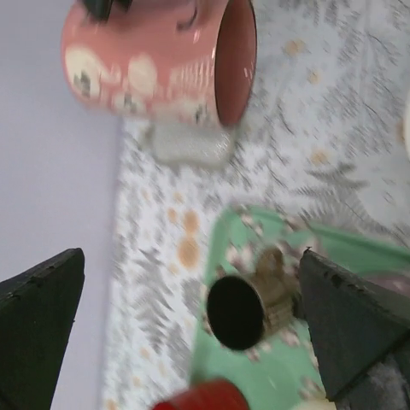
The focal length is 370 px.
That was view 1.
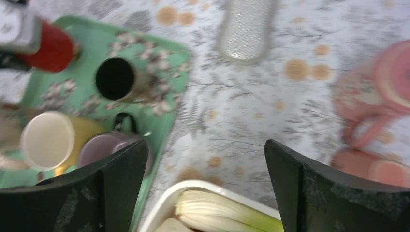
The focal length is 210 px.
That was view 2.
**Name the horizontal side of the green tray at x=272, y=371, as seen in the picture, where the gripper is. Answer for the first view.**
left

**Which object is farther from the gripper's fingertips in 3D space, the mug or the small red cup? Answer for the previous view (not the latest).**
small red cup

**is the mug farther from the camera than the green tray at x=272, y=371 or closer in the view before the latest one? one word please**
closer

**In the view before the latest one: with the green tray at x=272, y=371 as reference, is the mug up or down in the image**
up

